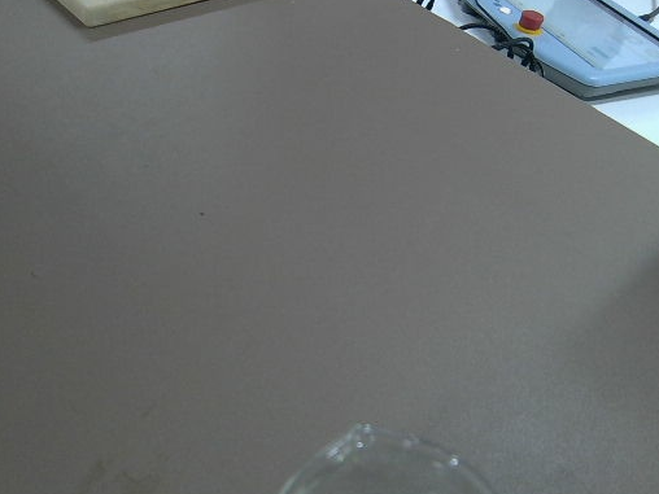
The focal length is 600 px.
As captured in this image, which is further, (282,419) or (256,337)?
(256,337)

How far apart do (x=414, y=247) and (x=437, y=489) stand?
5.76 inches

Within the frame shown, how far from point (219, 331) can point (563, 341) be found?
0.611 feet

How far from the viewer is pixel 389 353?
309mm

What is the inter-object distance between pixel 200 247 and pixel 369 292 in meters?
0.098

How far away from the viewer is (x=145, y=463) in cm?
25.2

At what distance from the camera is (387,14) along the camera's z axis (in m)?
0.570

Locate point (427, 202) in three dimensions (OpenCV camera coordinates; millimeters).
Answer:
(64, -29, 393)

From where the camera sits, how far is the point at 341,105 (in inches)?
17.88

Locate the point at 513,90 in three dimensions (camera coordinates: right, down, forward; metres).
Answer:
(0.156, -0.134, 0.509)

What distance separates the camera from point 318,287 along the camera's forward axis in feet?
1.085

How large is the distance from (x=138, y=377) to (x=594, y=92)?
628 mm

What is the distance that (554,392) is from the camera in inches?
12.13

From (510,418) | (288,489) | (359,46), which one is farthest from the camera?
(359,46)

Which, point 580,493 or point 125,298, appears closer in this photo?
point 580,493

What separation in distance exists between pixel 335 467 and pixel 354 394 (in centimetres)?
3.9

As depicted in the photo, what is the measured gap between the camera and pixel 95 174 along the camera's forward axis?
363 mm

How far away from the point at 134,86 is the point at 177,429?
0.878 feet

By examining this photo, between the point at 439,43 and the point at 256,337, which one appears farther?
the point at 439,43

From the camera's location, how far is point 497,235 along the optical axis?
1.253 feet

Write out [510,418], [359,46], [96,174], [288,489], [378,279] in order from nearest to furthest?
1. [288,489]
2. [510,418]
3. [378,279]
4. [96,174]
5. [359,46]

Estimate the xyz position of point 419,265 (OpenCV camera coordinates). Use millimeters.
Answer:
(53, 11, 354)

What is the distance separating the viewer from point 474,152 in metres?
0.440
